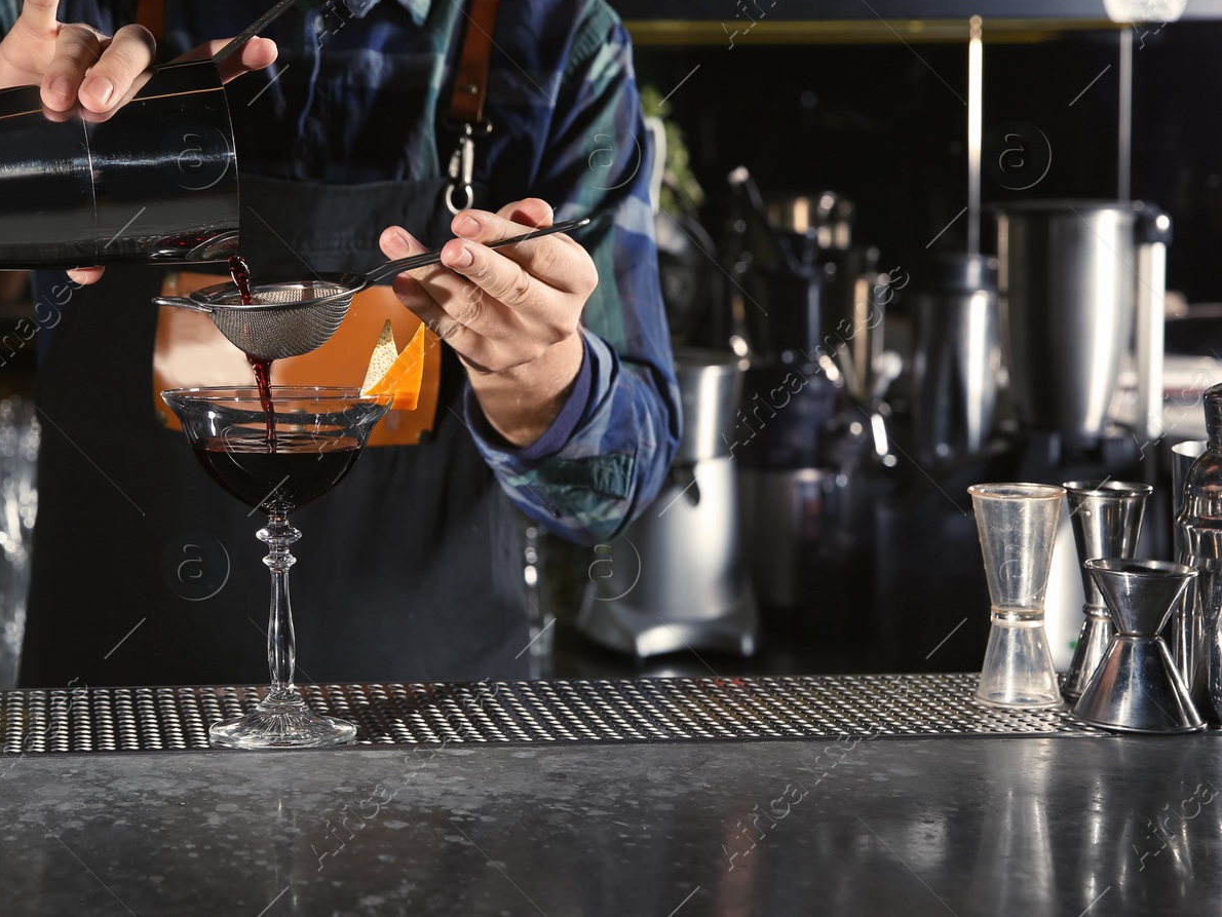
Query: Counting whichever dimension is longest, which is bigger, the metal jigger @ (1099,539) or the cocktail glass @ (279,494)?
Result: cocktail glass
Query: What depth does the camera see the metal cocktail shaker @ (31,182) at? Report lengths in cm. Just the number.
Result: 104.1
